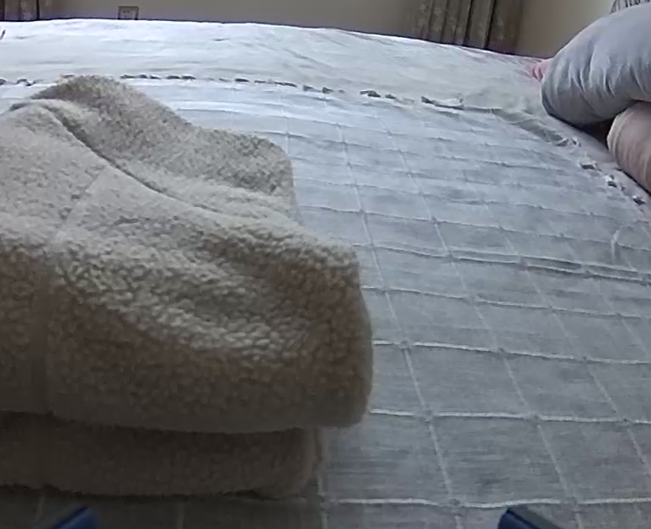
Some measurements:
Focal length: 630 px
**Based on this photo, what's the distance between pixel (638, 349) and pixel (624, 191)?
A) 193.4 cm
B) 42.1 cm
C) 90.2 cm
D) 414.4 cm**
B

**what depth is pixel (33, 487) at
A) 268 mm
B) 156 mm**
A

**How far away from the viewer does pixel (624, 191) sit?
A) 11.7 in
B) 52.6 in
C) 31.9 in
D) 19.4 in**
C

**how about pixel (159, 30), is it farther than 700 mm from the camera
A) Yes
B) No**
A

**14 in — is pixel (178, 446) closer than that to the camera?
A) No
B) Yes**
B

